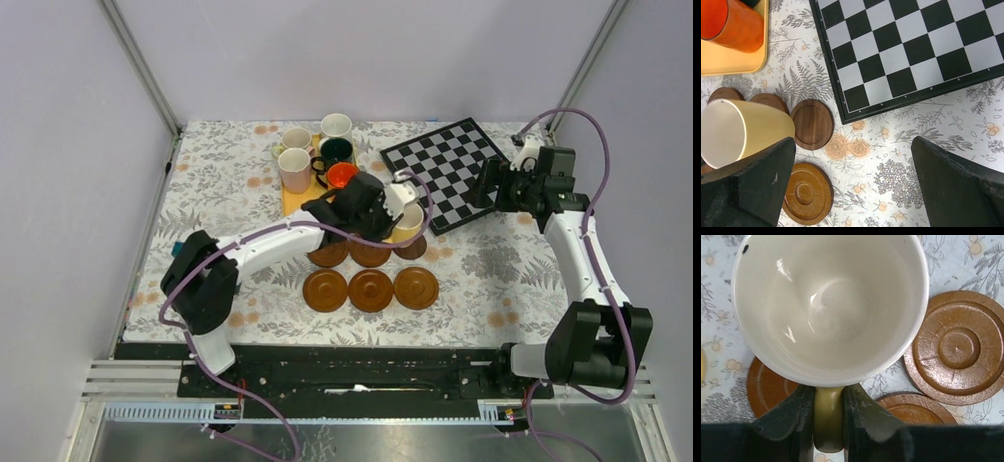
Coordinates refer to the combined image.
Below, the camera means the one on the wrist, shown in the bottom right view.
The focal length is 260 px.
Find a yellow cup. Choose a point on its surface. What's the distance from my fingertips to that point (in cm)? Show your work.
Where the fingertips would meet: at (833, 380), depth ≈ 14.9 cm
Yellow cup: at (829, 291), depth ≈ 13.9 cm
Forward = object depth - fingertip depth = 13.9 - 14.9 = -1.0 cm
Right of the fingertips ≈ -0.2 cm
Down from the fingertips ≈ -4.9 cm
Straight-line distance = √(forward² + right² + down²) = √((-1.0)² + (-0.2)² + (-4.9)²) = 5.0 cm
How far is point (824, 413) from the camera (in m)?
0.11
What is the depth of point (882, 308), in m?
0.13
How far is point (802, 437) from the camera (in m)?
0.06
